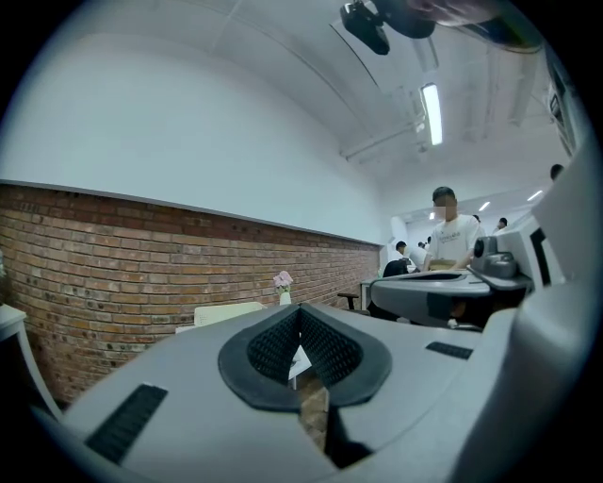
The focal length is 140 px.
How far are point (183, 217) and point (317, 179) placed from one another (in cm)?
125.8

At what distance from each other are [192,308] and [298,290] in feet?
2.751

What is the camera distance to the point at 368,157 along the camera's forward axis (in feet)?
8.098

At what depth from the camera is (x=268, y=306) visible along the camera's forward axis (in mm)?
1014

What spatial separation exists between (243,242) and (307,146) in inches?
48.57

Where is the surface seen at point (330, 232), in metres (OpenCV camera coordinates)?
(0.319, -0.057, 1.464)

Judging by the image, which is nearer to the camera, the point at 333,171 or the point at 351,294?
the point at 351,294

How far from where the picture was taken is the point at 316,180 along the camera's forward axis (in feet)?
4.650

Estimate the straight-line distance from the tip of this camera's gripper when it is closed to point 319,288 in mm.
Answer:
1424

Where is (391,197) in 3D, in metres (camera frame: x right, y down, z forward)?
(2.190, -0.964, 2.984)

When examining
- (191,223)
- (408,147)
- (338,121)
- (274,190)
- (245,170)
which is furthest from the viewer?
(408,147)

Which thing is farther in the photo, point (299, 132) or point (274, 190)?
point (299, 132)

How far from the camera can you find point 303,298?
126.7 cm

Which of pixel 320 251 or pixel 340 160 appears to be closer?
pixel 320 251

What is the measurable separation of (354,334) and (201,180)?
0.921 m

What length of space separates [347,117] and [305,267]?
220.2cm

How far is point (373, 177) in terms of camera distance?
3.097 metres

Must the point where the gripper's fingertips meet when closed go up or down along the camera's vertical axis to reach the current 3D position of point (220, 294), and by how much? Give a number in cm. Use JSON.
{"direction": "down", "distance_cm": 30.5}

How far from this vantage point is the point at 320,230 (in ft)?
4.448

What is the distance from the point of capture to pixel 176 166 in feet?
1.887

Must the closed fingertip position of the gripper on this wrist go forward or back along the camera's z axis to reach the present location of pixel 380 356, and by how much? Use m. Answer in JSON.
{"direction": "back", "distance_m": 0.064}

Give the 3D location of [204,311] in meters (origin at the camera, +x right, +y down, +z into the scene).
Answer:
(-0.490, 0.382, 0.605)

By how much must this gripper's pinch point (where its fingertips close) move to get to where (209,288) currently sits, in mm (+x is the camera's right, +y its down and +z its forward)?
(-559, 254, 647)

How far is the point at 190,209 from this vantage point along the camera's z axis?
68.3 centimetres

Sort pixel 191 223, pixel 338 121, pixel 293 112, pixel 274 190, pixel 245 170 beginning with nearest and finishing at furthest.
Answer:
1. pixel 191 223
2. pixel 245 170
3. pixel 274 190
4. pixel 293 112
5. pixel 338 121

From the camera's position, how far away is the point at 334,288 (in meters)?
1.610

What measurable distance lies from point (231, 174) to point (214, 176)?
113 millimetres
